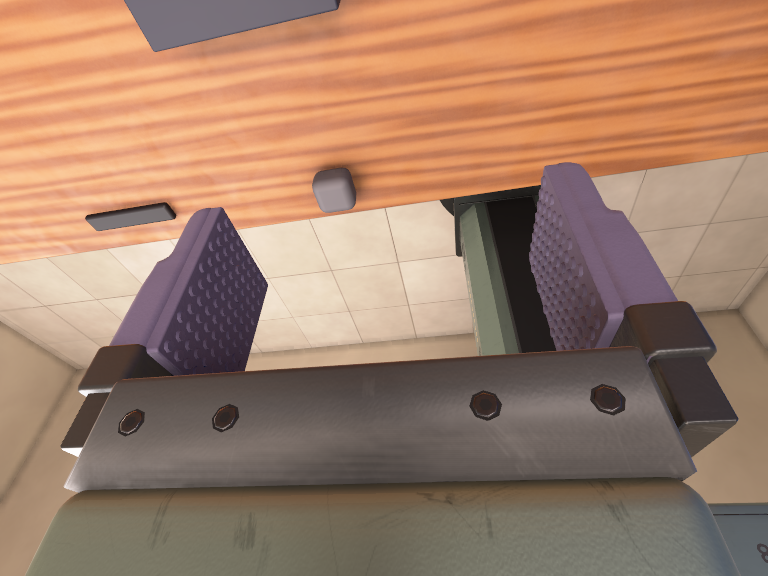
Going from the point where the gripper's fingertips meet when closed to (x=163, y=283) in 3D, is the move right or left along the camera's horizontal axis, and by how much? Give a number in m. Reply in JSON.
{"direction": "left", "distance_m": 0.057}

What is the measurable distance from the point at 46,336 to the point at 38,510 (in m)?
0.882

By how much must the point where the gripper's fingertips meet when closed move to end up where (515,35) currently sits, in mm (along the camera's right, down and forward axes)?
(118, -210, 227)

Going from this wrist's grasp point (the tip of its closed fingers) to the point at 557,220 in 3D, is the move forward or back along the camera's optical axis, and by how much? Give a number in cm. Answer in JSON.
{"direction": "back", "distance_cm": 3.1}

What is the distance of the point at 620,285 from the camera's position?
0.079m

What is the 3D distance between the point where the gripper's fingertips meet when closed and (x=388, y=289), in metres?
1.713

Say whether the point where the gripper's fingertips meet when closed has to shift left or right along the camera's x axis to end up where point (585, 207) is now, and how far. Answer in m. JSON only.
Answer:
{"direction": "right", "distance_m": 0.048}

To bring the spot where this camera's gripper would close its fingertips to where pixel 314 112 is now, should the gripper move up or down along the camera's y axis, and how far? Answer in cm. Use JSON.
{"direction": "up", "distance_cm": 16.6}

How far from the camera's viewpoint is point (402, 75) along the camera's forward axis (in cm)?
38.5

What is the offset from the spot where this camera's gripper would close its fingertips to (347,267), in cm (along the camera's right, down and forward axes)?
(-16.0, -7.2, 160.4)

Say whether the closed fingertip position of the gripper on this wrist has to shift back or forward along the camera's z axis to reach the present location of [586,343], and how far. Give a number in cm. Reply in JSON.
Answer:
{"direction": "back", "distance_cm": 4.3}

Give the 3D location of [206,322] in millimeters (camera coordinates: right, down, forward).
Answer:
(-49, 9, 108)

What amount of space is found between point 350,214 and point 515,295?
31.31 inches

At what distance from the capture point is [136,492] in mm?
62

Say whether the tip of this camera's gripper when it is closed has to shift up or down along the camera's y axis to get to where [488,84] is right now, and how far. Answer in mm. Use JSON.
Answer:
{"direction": "up", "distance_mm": 182}

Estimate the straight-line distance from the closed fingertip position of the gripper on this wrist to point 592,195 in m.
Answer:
0.061

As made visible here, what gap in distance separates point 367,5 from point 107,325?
233.8 cm

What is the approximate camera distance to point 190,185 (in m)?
0.487

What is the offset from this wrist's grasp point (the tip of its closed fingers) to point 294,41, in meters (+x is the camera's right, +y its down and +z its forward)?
(-0.082, -0.208, 0.234)

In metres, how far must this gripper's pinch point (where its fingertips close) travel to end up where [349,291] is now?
1.737
